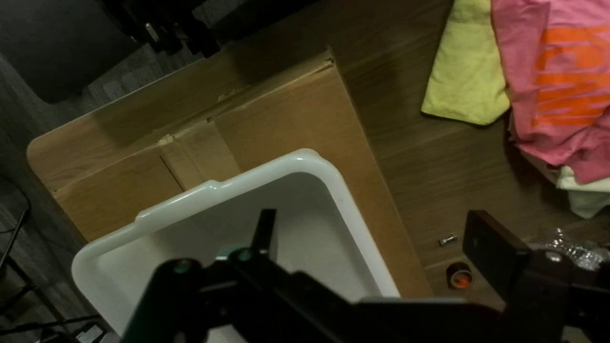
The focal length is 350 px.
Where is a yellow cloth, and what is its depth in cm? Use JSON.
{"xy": [469, 67], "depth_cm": 56.2}
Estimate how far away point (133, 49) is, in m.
0.386
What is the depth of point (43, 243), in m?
1.735
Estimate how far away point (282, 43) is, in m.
0.575
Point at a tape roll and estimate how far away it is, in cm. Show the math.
Location: (460, 275)
Endpoints: (456, 262), (462, 289)
Size in pixels = √((462 − 456)² + (289 − 262)²) = 28 px
Physical size ≈ 6.0 cm
Depth = focal length × physical size / size in pixels = 350 × 6.0 / 28 = 75.0 cm
